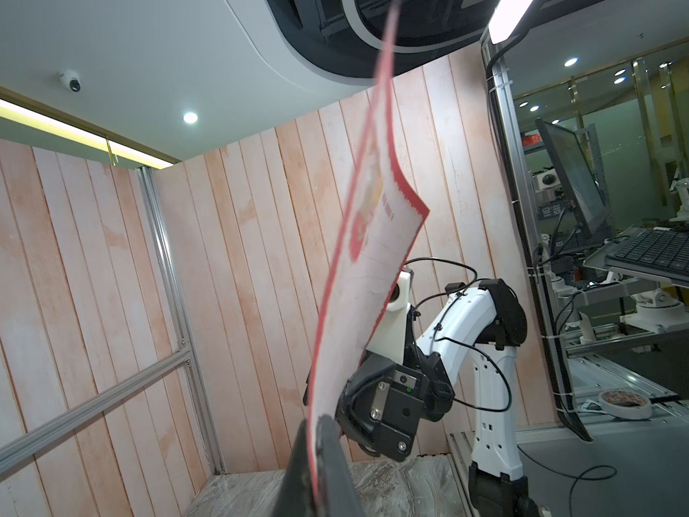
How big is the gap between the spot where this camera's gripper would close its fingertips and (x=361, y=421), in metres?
0.126

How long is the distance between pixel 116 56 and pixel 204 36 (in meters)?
0.544

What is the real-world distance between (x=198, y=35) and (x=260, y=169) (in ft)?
4.646

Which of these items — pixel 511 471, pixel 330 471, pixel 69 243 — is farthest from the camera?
pixel 69 243

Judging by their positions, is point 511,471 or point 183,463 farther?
point 183,463

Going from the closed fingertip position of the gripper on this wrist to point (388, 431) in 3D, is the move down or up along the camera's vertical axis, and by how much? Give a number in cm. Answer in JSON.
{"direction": "down", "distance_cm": 7.0}

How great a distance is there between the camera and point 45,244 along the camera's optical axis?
22.01 inches

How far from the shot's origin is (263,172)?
0.830m

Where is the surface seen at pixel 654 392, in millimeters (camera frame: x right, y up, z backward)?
(765, -312, -794)

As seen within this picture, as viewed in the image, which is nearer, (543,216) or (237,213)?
(543,216)

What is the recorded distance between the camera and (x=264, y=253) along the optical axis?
33.11 inches

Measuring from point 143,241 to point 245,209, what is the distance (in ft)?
1.036

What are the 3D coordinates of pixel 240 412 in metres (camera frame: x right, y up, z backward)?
(-0.325, -0.447, -0.862)

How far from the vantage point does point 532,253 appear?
71.0 centimetres

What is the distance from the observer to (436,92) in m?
0.755

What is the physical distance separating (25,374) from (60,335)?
3.40 inches

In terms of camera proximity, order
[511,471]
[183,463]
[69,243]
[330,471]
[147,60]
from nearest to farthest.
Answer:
[330,471] < [511,471] < [69,243] < [183,463] < [147,60]

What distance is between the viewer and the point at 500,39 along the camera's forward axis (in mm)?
628

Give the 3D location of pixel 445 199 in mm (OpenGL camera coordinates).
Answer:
(253, 139, -771)

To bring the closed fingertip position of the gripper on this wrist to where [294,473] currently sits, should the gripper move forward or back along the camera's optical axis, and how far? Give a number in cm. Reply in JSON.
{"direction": "back", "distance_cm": 2.6}

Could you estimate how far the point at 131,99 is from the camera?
196.3 cm

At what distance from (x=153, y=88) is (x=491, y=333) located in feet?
8.001

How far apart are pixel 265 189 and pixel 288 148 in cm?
12.7

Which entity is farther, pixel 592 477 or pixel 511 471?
pixel 592 477

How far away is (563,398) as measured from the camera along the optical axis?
0.729 meters

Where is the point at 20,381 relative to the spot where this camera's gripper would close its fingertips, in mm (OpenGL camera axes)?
(-586, -160, -375)

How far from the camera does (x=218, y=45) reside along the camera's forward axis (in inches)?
68.47
